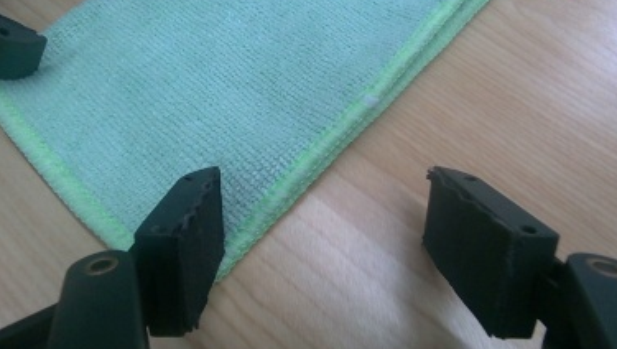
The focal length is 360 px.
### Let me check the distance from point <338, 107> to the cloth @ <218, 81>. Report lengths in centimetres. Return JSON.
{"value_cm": 4.1}

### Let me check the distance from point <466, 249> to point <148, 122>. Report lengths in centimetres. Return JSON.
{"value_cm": 9.4}

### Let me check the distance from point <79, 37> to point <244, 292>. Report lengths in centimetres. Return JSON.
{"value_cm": 11.5}

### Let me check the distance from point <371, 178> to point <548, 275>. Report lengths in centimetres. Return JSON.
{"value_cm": 5.9}

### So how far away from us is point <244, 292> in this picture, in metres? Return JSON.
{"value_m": 0.100}

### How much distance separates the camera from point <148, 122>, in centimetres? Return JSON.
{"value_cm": 10.9}

